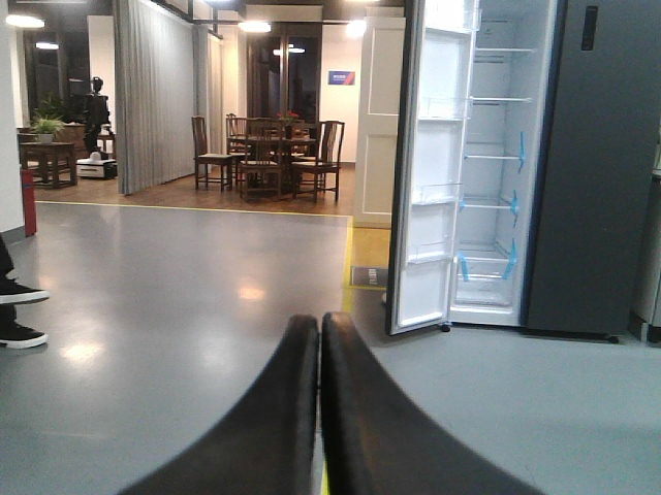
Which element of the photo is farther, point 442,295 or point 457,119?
point 442,295

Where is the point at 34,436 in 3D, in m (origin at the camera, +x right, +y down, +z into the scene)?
(-0.892, 0.670, 1.624)

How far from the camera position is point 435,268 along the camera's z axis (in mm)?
2411

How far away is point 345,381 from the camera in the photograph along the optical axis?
0.087m

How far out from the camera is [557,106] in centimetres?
227.6

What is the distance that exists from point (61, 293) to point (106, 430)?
1.508m

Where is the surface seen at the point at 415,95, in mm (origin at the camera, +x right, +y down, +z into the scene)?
(402, -533, 2110)

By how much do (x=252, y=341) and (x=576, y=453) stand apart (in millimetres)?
1343

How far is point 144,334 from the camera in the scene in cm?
239.7

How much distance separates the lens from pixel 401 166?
2.189 meters

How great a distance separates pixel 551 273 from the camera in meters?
2.424

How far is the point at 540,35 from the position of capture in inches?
92.01

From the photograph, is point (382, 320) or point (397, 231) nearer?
point (397, 231)

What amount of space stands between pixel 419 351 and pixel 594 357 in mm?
770

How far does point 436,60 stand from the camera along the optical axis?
215.8 centimetres

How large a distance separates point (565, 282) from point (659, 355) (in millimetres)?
501

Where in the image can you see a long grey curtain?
[154, 98]

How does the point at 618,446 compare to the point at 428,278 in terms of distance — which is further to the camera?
the point at 428,278
